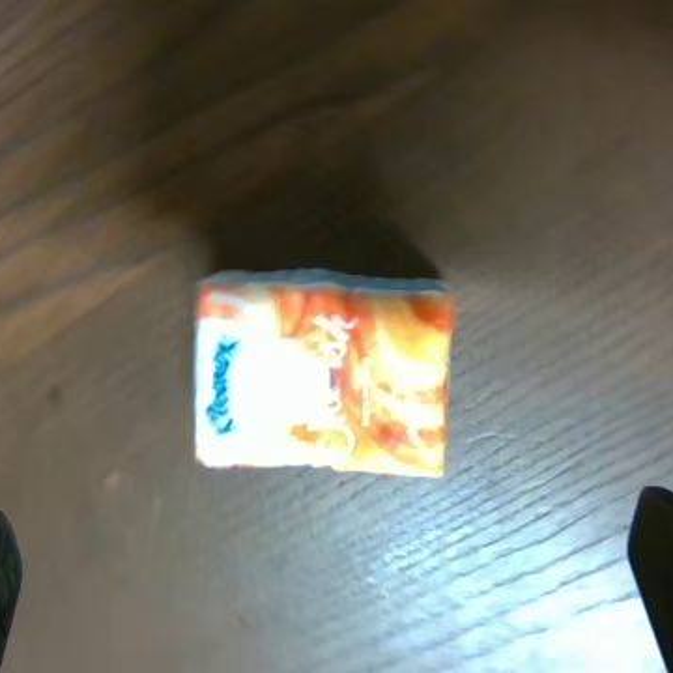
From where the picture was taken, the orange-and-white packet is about 16.3 cm away.
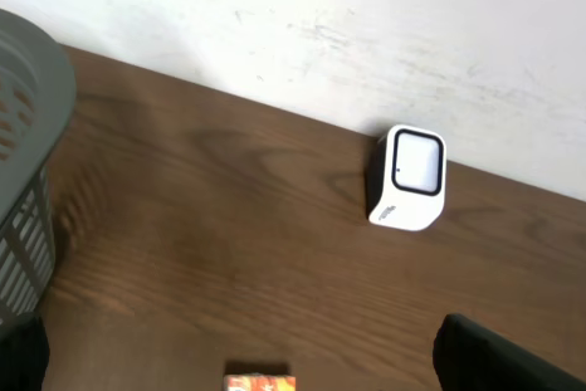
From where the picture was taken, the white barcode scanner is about 53.8 cm away.
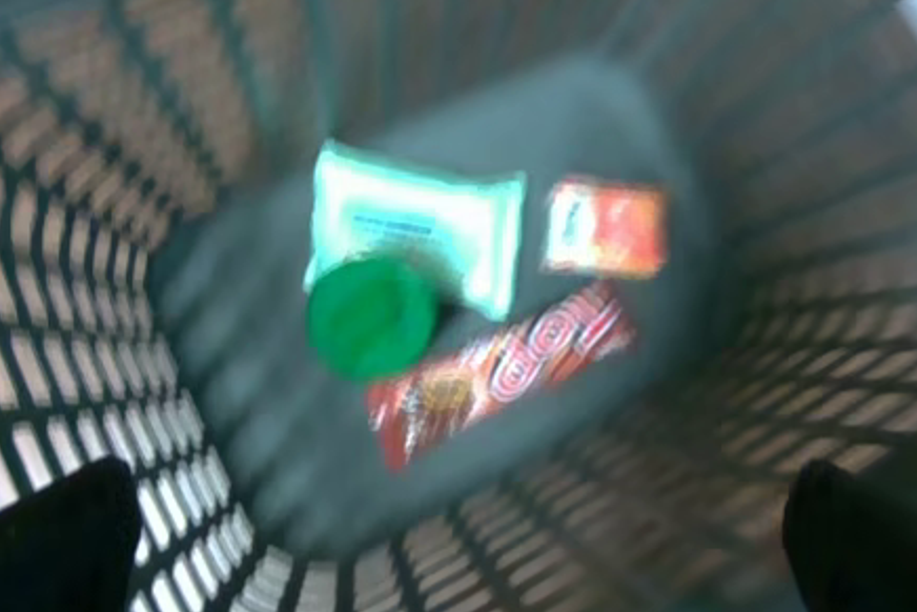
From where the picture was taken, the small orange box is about 43.9 cm away.
